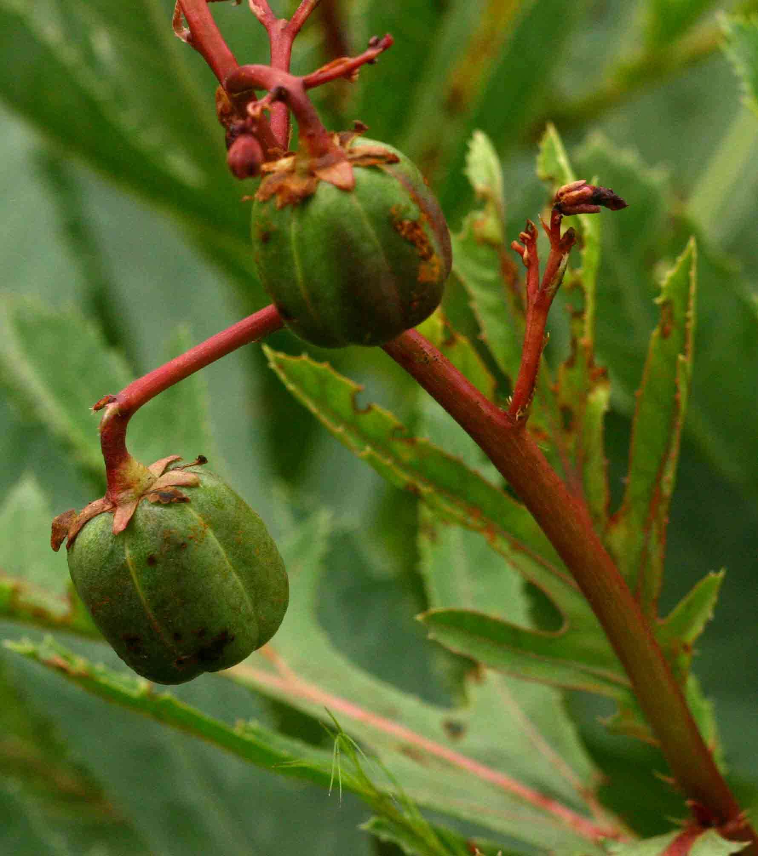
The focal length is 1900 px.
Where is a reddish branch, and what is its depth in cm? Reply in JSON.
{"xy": [468, 407], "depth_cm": 10.9}
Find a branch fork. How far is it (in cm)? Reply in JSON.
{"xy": [549, 279], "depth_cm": 10.9}
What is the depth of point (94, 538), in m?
0.108
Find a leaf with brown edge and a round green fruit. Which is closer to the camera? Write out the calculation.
Leaf with brown edge: pixel (581, 365), depth ≈ 13.2 cm
Round green fruit: pixel (182, 581), depth ≈ 10.7 cm
Comparison: 10.7 < 13.2
Closer to the camera: round green fruit
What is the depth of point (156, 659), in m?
0.109
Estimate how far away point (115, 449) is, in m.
0.108
